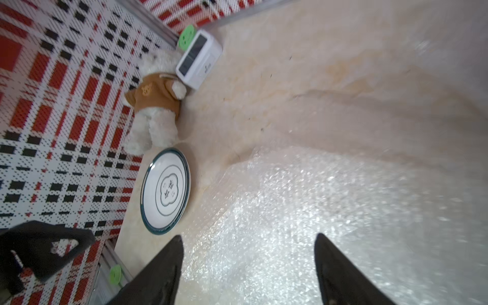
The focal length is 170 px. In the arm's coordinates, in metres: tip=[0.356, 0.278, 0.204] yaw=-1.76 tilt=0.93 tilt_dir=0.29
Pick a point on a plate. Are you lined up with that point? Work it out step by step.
Plate: pixel (166, 183)
Spot straight below the gripper: (314, 227)
Gap right in the image: about -0.368 m
Gap up in the image: about 0.085 m
Image right, in the arm's axes = (cos(yaw), sin(yaw)) = (cos(-1.76), sin(-1.76)) = (-0.188, -0.982)
Image up, in the arm's axes = (-sin(yaw), cos(yaw)) = (0.982, -0.188)
Move = gap right * image right + gap up * image up = -0.368 * (-0.188, -0.982) + 0.085 * (0.982, -0.188) = (0.153, 0.345) m
New position = tip + move = (0.356, 0.278) + (0.153, 0.345) = (0.509, 0.623) m
Length of the move = sqrt(0.153^2 + 0.345^2) = 0.377 m
Lined up (within 0.02 m)? 0.377 >= 0.02, so no
